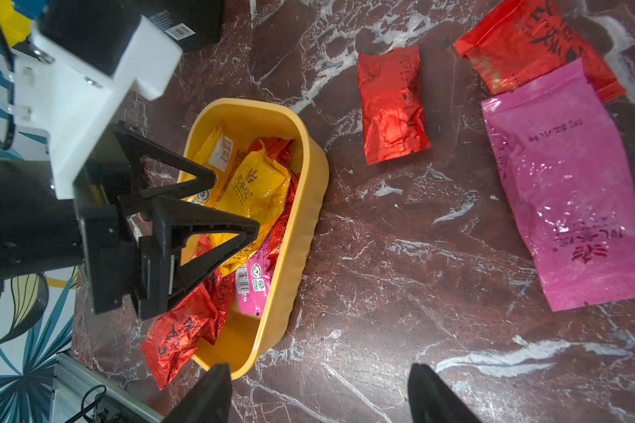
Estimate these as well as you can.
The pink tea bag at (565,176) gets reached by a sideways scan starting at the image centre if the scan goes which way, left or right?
right
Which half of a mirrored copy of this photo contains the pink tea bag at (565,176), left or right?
left
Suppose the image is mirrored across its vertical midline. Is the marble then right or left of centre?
left
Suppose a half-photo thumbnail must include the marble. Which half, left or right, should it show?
right
